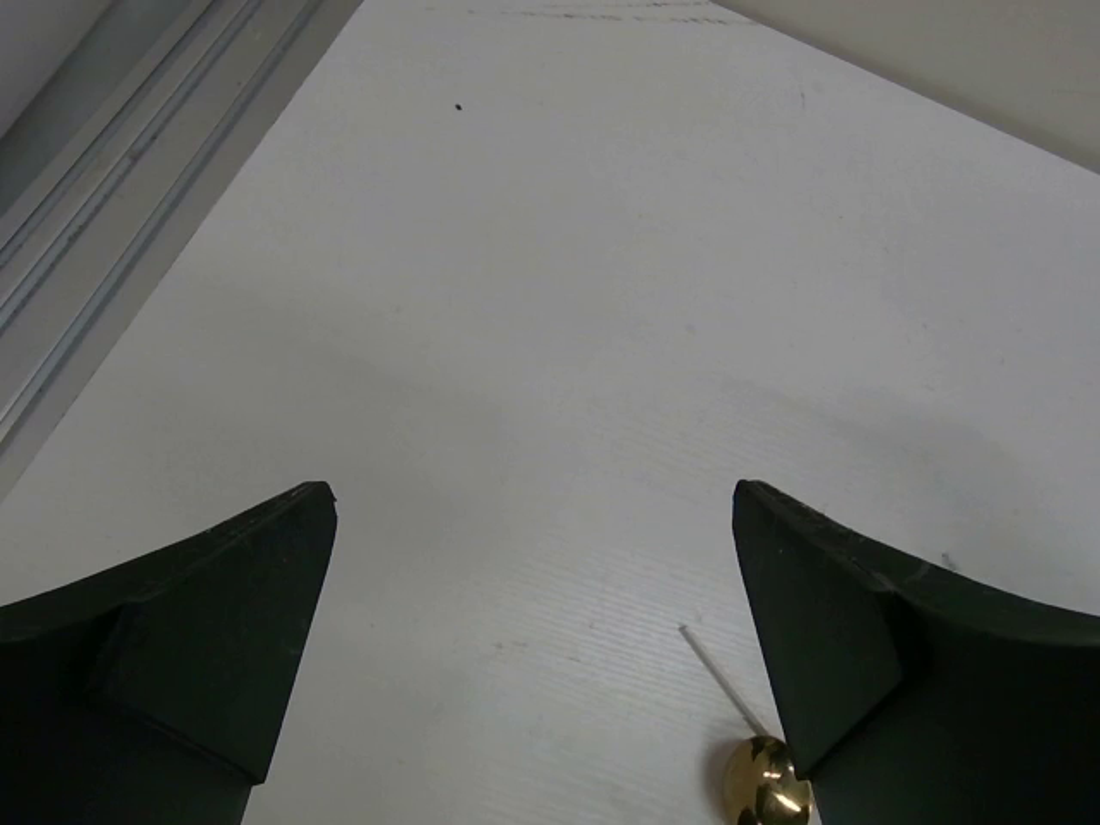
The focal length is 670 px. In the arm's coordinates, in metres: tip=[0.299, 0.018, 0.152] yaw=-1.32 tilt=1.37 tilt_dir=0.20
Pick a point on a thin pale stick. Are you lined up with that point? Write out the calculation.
Thin pale stick: at (684, 631)
Where the gripper would land if lowered vertically: (455, 620)
Error right in the picture ≈ 0.100 m
Error up in the picture ≈ 0.000 m
Picture right, in the arm's axes = (cos(yaw), sin(yaw)) = (cos(-1.32), sin(-1.32)) = (0.248, -0.969)
Picture up, in the arm's axes = (-sin(yaw), cos(yaw)) = (0.969, 0.248)
Move = error right * picture right + error up * picture up = 0.100 * (0.248, -0.969) + 0.000 * (0.969, 0.248) = (0.025, -0.097) m
Goal = tip + move = (0.299, 0.018) + (0.025, -0.097) = (0.324, -0.079) m
Length of the move = sqrt(0.025^2 + (-0.097)^2) = 0.100 m
Lined up (within 0.02 m)? 0.100 >= 0.02, so no
